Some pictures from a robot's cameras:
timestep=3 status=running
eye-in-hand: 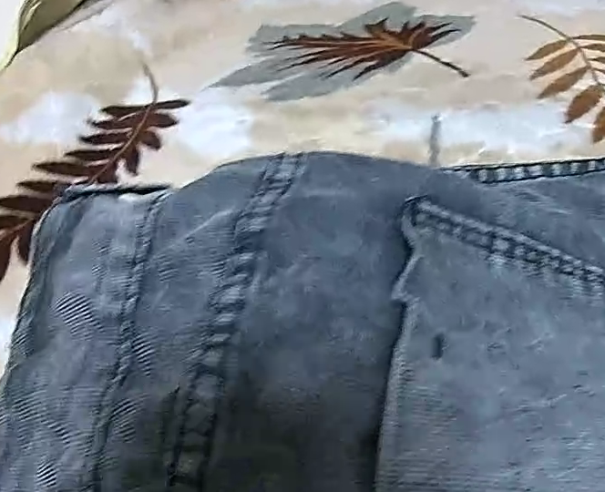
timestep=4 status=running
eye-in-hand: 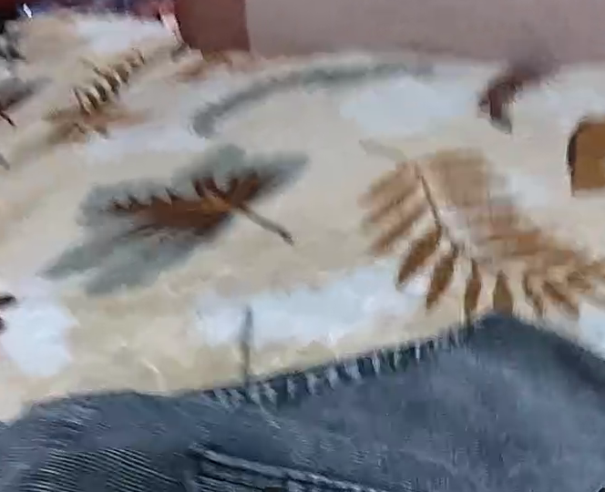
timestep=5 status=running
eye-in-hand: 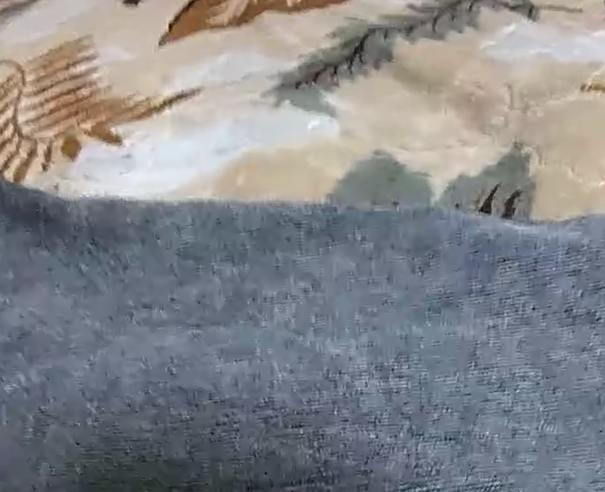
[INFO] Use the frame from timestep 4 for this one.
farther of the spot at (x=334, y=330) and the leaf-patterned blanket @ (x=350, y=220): The leaf-patterned blanket @ (x=350, y=220)
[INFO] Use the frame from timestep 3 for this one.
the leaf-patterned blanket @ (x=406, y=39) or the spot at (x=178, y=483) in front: The spot at (x=178, y=483)
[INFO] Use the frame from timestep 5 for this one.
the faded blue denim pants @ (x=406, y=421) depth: 14 centimeters
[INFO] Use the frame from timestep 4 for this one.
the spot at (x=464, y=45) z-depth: 54 centimeters
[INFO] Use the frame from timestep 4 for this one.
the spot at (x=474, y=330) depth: 22 centimeters
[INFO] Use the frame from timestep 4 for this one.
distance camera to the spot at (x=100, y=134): 43 centimeters
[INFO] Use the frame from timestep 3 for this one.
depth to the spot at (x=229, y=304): 16 centimeters
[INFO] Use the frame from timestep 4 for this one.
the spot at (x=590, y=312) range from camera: 24 centimeters
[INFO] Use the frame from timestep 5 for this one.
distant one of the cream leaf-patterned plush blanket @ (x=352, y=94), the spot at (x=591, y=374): The cream leaf-patterned plush blanket @ (x=352, y=94)
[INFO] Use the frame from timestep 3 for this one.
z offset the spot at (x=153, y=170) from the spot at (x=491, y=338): 12 centimeters
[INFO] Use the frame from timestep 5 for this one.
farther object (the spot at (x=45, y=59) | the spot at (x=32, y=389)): The spot at (x=45, y=59)
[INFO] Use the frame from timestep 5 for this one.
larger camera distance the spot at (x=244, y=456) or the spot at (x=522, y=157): The spot at (x=522, y=157)
